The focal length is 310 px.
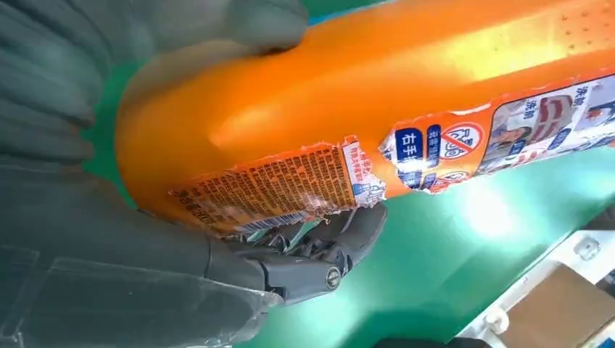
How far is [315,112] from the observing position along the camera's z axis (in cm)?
9.3

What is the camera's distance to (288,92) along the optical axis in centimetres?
9.3

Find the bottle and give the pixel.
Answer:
[363,87]

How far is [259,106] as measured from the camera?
0.09 metres

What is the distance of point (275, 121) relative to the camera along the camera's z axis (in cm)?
9.4
